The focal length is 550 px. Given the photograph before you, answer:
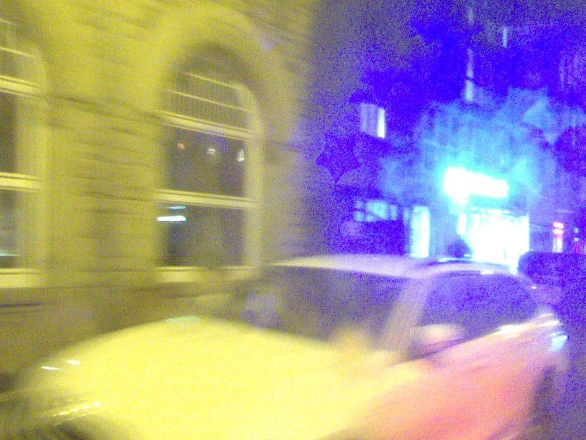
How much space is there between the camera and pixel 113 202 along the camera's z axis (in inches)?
225

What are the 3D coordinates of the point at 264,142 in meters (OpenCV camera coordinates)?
(-0.42, -1.06, 7.89)

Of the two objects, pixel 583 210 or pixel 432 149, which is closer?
pixel 432 149

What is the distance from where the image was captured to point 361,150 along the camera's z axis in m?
18.5

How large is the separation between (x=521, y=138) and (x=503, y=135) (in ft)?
4.74

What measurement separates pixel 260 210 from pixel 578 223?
107ft

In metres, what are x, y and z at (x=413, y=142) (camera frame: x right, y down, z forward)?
(4.12, -2.58, 20.47)

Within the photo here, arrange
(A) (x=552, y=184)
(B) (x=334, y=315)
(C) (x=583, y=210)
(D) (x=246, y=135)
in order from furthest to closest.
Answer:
(C) (x=583, y=210) > (A) (x=552, y=184) > (D) (x=246, y=135) > (B) (x=334, y=315)

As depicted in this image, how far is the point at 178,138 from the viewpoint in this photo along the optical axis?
390 inches

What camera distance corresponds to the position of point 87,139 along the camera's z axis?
5.49 m

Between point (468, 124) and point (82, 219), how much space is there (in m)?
19.4

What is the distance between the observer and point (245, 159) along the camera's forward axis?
8.29m

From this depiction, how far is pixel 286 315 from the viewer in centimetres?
445

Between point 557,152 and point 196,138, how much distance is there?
25.7 metres

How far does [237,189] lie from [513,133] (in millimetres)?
23070

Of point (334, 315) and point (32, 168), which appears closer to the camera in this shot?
point (334, 315)

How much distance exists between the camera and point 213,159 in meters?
8.90

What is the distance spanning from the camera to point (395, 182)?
65.9 feet

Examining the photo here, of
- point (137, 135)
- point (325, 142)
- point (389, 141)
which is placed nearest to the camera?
point (137, 135)

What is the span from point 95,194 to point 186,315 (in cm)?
246

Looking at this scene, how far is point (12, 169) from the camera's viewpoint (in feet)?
17.8

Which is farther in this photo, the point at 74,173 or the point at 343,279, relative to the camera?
the point at 74,173

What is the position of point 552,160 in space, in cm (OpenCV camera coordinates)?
(1244, -273, 2970)
